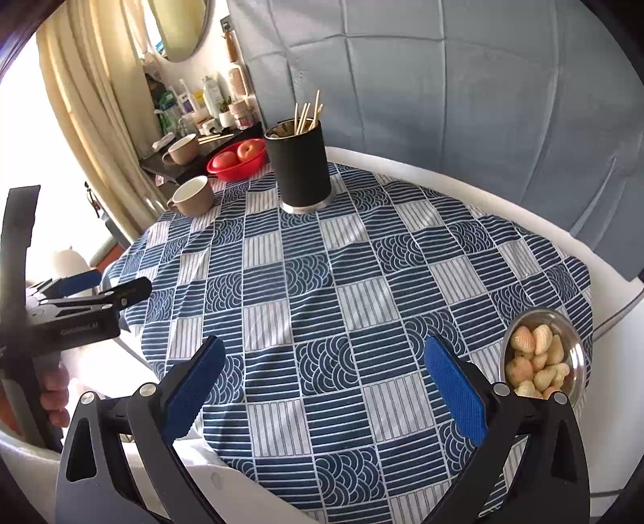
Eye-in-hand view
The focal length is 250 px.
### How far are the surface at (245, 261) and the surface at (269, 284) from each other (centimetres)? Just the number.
7.5

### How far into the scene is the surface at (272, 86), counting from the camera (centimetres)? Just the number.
57.1

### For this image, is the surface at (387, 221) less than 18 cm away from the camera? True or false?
false

